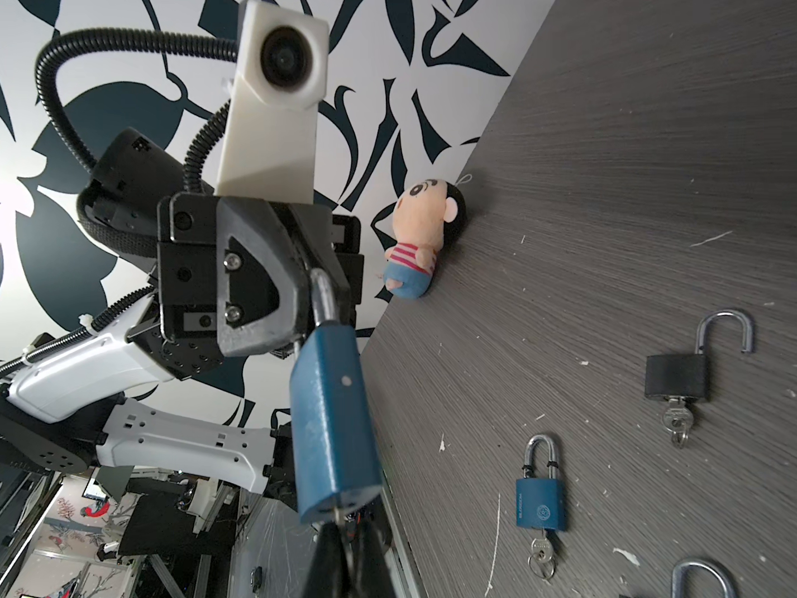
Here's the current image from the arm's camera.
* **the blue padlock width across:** 34 millimetres
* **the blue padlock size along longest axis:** 73 millimetres
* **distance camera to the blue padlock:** 295 millimetres
